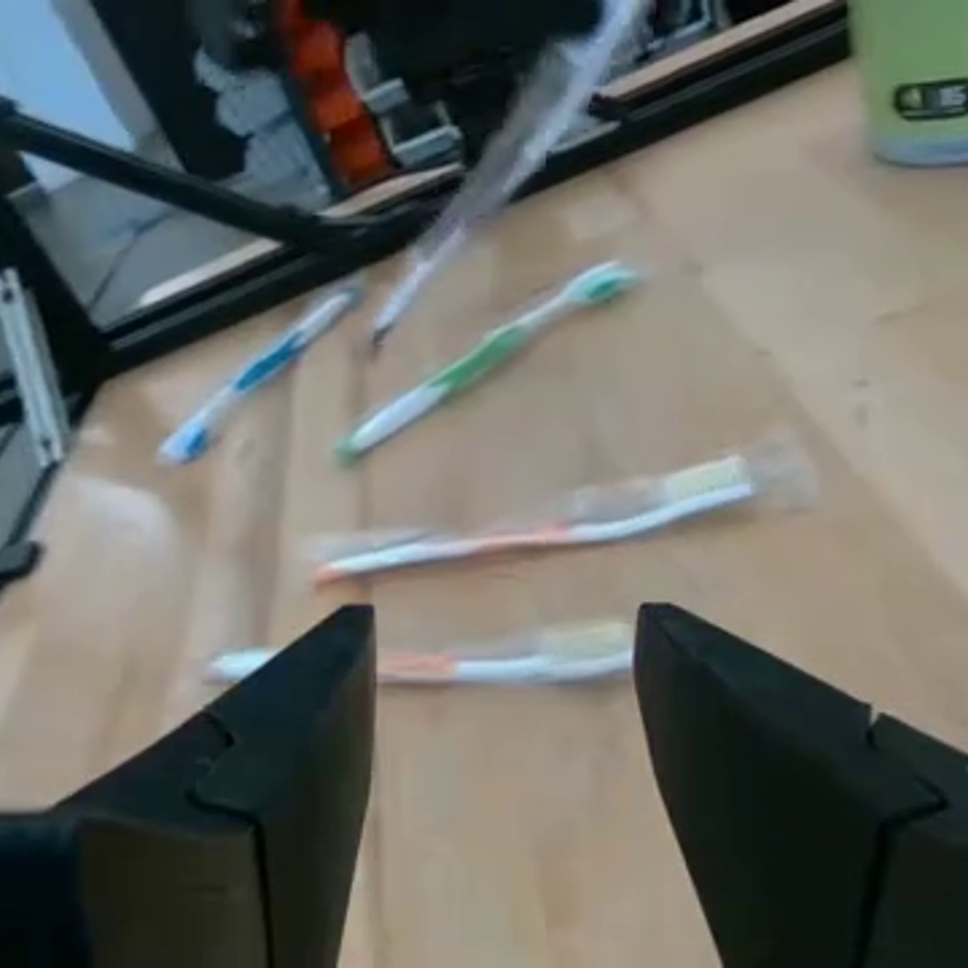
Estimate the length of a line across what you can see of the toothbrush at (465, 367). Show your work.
True span ≈ 18.2 cm
Edges: (336, 449), (626, 268)
Span in pixels = √((626 - 336)² + (449 - 268)²) = 342 px
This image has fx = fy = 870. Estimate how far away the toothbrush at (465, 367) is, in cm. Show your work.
Distance = focal length · true span / span in pixels = 870 · 18.2 / 342 = 46.3 cm
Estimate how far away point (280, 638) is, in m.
0.36
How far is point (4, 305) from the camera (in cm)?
63.5
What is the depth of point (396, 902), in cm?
24.8
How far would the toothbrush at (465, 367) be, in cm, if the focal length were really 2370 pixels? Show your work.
Distance = focal length · true span / span in pixels = 2370 · 18.2 / 342 = 126.1 cm
